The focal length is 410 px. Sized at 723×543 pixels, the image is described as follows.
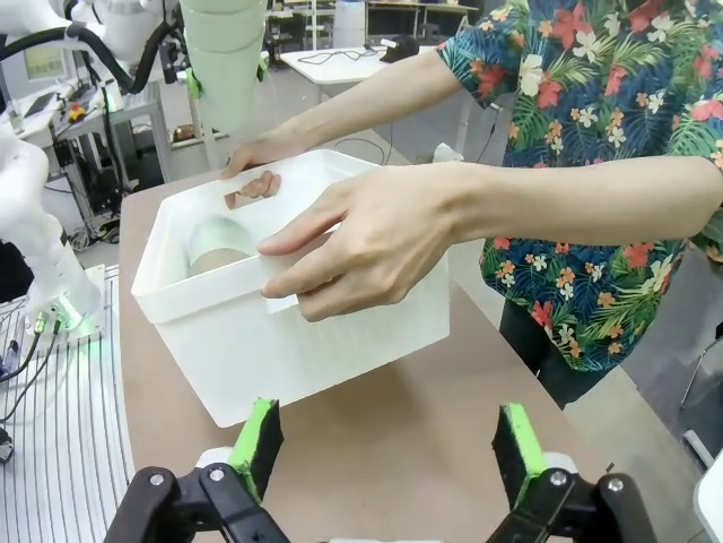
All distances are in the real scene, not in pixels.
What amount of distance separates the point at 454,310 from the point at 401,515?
1.169 ft

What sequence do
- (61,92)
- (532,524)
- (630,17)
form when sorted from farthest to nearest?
(61,92), (630,17), (532,524)

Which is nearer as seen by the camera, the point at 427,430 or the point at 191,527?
the point at 191,527

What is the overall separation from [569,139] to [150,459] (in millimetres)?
721

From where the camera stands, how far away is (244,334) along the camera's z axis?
328mm

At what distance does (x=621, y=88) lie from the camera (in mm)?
380

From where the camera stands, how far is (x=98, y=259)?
6.673 feet

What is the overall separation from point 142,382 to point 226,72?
46.3 centimetres

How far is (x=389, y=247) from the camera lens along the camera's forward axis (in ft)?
0.806

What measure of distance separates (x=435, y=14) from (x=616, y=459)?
6405mm

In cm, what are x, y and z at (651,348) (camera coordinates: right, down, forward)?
(153.2, 33.2, 175.3)

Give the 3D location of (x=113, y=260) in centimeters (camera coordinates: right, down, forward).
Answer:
(-141.9, -14.6, 202.3)

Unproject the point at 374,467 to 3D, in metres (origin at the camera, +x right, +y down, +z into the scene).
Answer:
(0.016, 0.234, 0.489)

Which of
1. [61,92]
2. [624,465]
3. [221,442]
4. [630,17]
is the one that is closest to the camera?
[630,17]

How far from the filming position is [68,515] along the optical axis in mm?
498

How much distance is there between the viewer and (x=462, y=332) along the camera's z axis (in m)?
0.651

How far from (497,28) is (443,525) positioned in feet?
2.271

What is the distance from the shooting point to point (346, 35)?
4.184 metres

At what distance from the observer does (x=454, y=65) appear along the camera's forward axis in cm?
54.3

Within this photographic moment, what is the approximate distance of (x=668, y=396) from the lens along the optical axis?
1544 mm

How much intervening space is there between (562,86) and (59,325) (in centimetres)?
106.0

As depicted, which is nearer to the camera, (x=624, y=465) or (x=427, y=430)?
(x=427, y=430)

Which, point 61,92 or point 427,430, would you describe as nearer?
point 427,430
